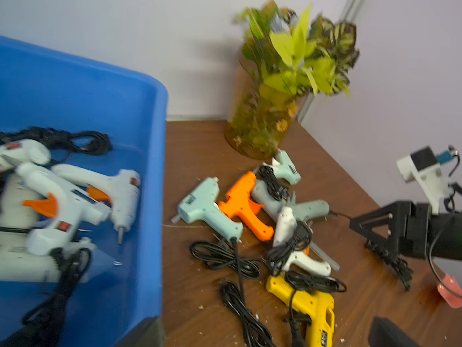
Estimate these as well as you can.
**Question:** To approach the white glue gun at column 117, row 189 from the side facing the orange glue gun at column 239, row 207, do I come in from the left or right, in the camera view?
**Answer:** right

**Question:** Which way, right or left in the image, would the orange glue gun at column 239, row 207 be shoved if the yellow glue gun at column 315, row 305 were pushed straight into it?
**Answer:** left

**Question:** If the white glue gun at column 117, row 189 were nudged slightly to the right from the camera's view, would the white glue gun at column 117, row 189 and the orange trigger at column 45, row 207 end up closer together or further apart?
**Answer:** further apart

